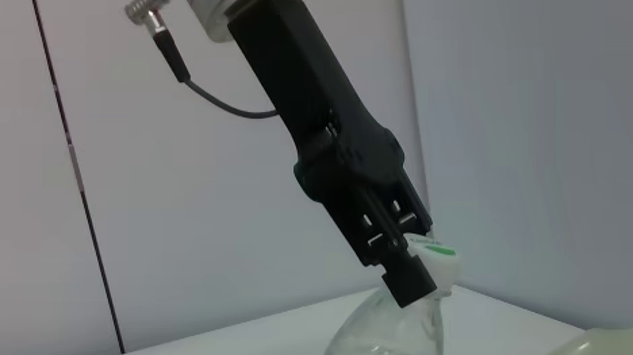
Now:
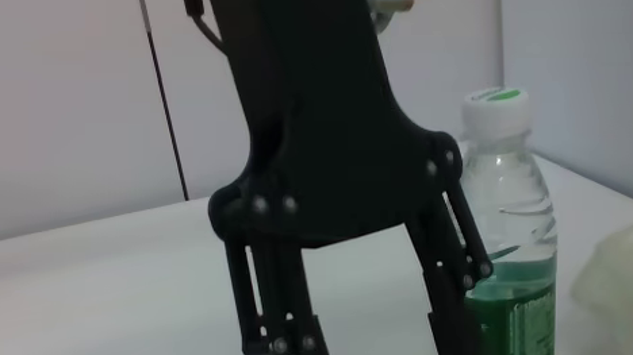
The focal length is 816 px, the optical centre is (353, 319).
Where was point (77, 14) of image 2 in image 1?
[9, 174]
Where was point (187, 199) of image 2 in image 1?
[123, 352]
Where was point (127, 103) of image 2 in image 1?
[60, 258]
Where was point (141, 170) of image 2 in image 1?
[74, 324]
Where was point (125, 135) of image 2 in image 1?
[57, 290]
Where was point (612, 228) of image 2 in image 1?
[551, 349]
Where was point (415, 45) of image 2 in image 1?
hidden
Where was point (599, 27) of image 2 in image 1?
[517, 164]
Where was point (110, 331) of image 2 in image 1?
out of view
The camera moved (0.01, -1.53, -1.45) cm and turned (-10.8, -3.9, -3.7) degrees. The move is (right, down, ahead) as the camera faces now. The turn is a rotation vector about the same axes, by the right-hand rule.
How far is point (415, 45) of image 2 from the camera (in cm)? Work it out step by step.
Same point in image 1: hidden, so can't triangulate
Depth by eye ≈ 86.6 cm
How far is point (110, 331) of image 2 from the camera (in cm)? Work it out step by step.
Same point in image 1: out of view, so can't triangulate
Depth by eye ≈ 61.3 cm
